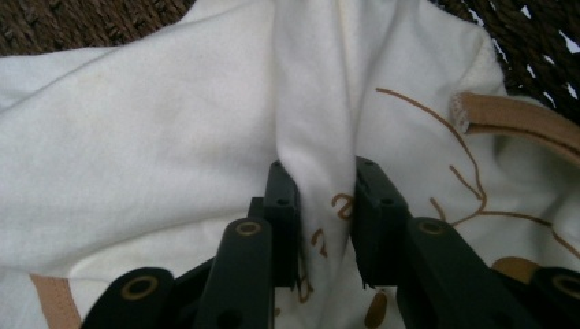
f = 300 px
In this image, the depth of the cloth at pixel 170,137 is roughly 0.097 m.
The range from the camera to point 322,161 is 0.086 m.
The estimated depth of point 130,119 from the camera is 0.097 m.
